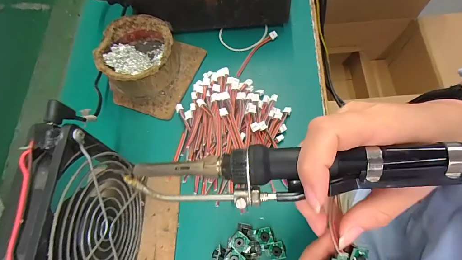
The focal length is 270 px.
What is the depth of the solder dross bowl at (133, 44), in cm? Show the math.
Edge pixels: (94, 50), (171, 49)
True size ≈ 8.7 cm
Size in pixels = √((171 − 94)² + (50 − 49)²) = 77 px
Distance from the camera = focal length × true size ÷ size in pixels = 270 × 8.7 ÷ 77 = 30.5 cm
